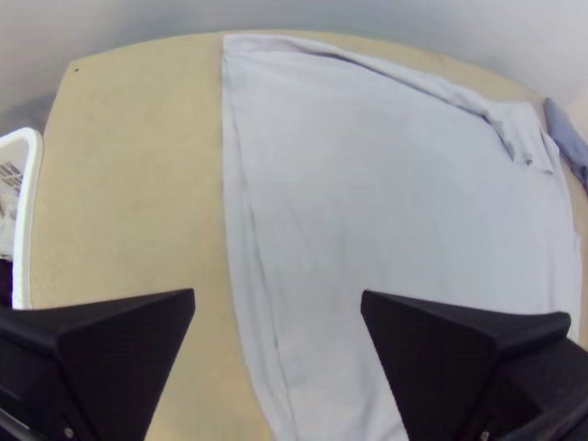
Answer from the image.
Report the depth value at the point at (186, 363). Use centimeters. Around 21 cm.
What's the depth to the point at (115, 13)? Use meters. Around 0.32 m.
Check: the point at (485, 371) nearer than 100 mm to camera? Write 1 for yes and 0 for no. 1
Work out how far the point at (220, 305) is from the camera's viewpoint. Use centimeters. Around 23 cm.
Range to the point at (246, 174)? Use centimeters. Around 27 cm.
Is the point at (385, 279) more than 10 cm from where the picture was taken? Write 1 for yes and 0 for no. 1
